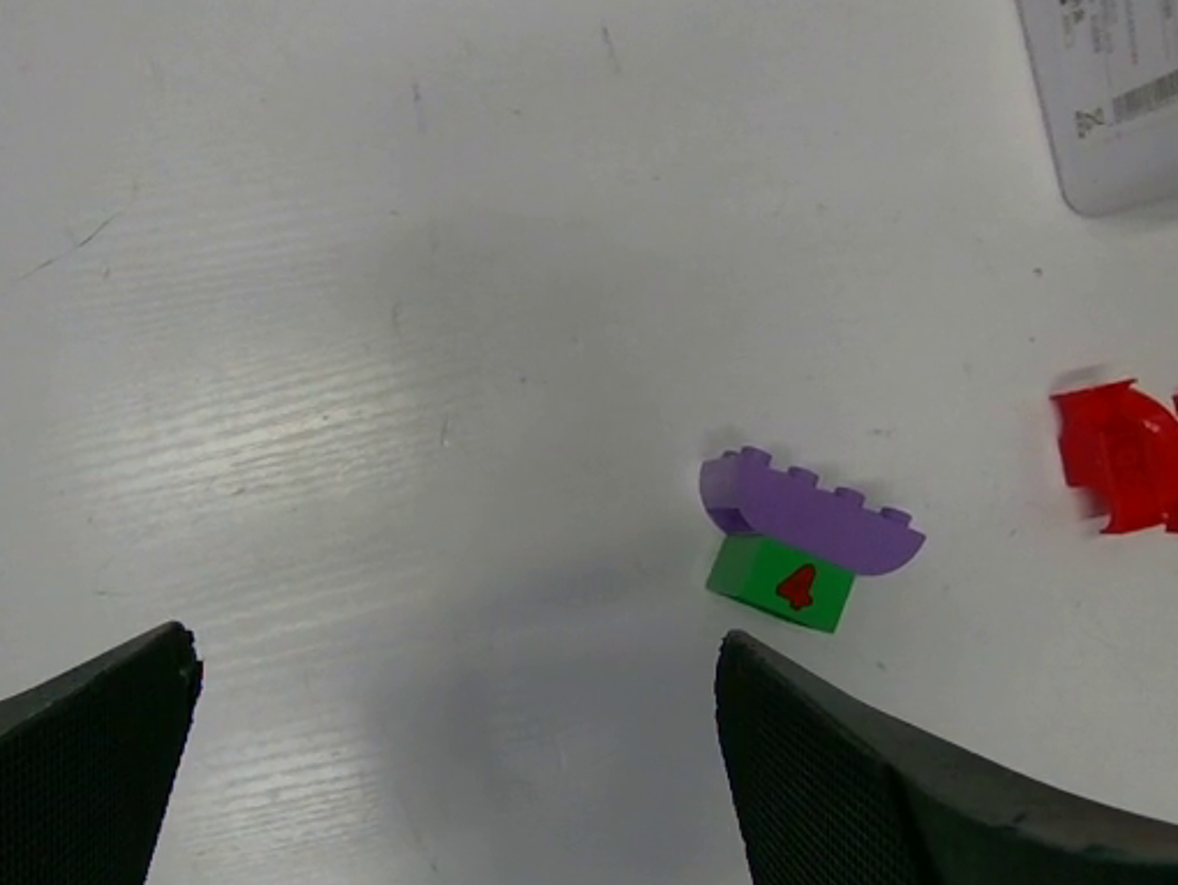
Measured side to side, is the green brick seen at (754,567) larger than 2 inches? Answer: no
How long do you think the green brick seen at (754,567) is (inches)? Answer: The physical length of the green brick seen at (754,567) comes to roughly 1.5 inches.
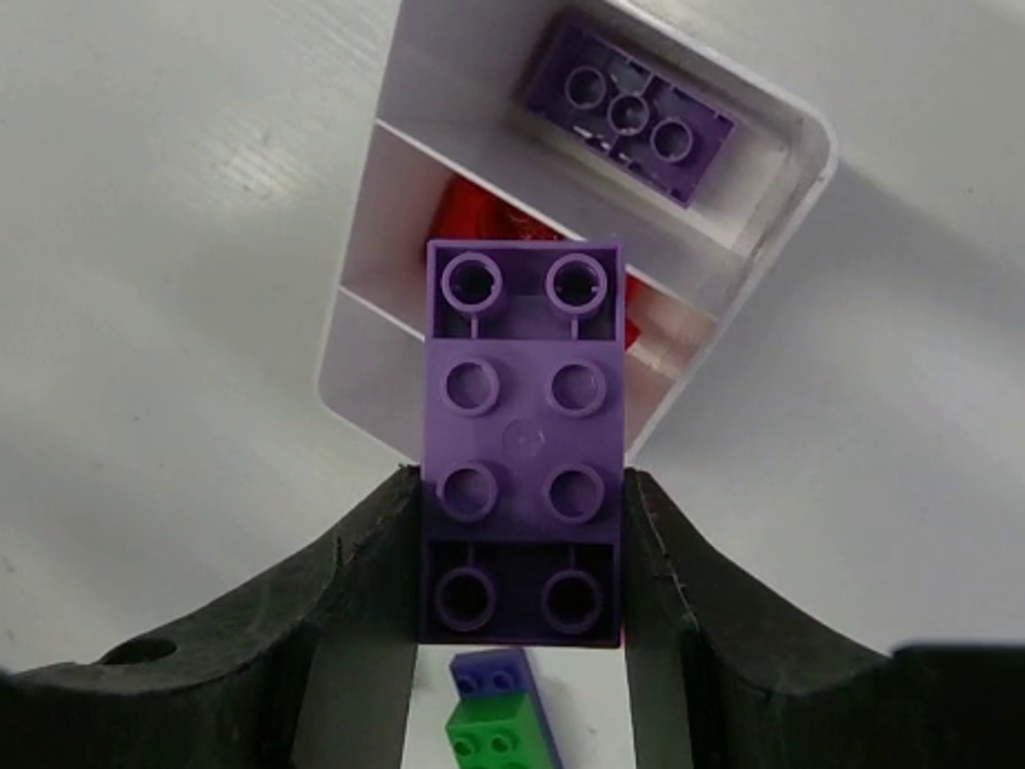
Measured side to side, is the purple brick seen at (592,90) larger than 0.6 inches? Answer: yes
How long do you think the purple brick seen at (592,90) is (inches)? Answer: The physical length of the purple brick seen at (592,90) comes to roughly 2.5 inches.
